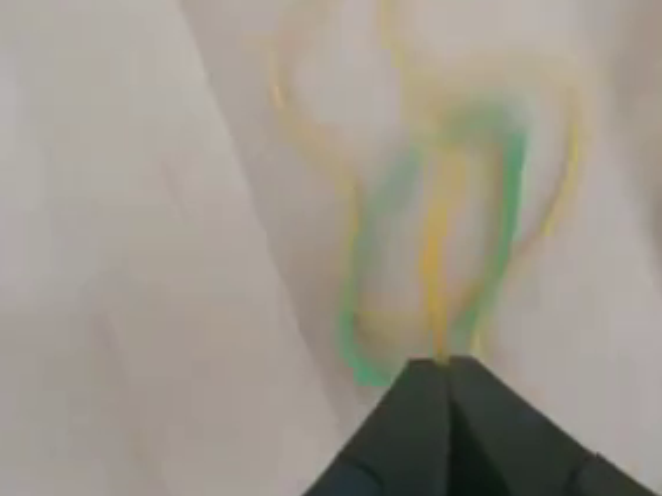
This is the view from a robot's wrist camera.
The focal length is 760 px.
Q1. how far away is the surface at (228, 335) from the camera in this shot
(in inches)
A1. 7.6

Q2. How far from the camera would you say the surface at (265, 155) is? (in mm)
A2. 193

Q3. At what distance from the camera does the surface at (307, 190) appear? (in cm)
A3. 19.3

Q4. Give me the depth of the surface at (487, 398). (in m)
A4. 0.094

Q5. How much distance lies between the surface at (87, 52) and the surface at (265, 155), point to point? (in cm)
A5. 5.0

